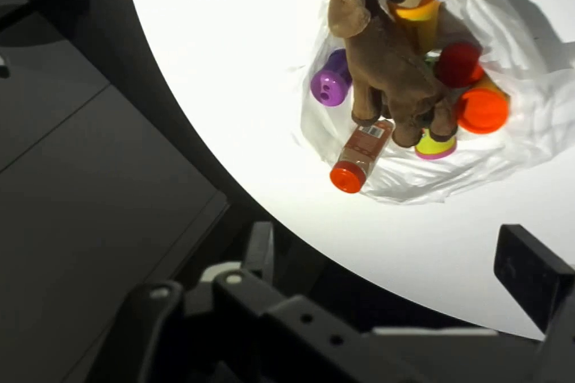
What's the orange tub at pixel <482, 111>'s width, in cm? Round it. 5 cm
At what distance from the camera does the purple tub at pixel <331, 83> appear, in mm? 472 mm
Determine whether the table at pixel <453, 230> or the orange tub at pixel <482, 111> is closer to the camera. The orange tub
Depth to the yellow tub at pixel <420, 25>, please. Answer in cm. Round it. 39 cm
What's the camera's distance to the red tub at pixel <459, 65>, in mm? 404 mm
